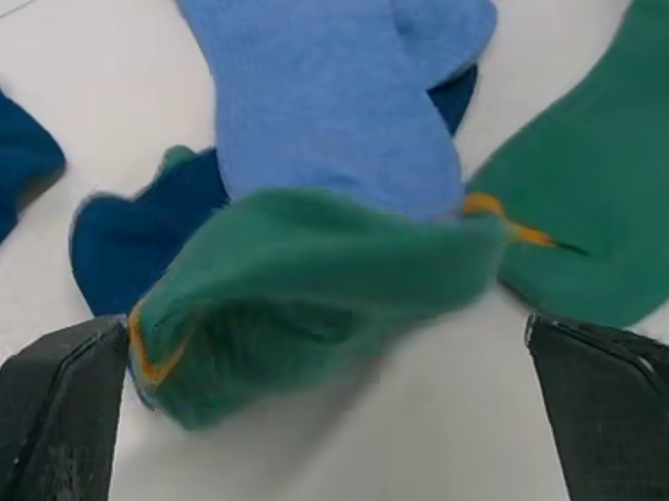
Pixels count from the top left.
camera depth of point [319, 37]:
30.6 centimeters
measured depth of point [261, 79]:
29.0 centimeters
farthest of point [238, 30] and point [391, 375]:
point [238, 30]
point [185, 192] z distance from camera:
25.5 centimeters
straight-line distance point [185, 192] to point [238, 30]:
9.4 centimeters
